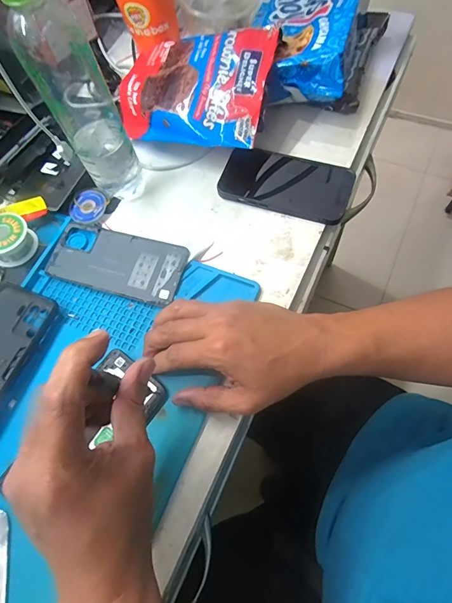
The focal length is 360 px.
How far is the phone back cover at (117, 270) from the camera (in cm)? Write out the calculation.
Endpoints: (55, 247), (180, 278)
Actual size ≈ 14.3 cm
Size in the image = √((180 - 55)² + (278 - 247)²) = 129 px
Depth = focal length × actual size / size in the image = 360 × 14.3 / 129 = 39.9 cm
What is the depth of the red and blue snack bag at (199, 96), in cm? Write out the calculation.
Endpoints: (119, 88), (265, 88)
Actual size ≈ 17.6 cm
Size in the image = 265 - 119 = 146 px
Depth = focal length × actual size / size in the image = 360 × 17.6 / 146 = 43.4 cm
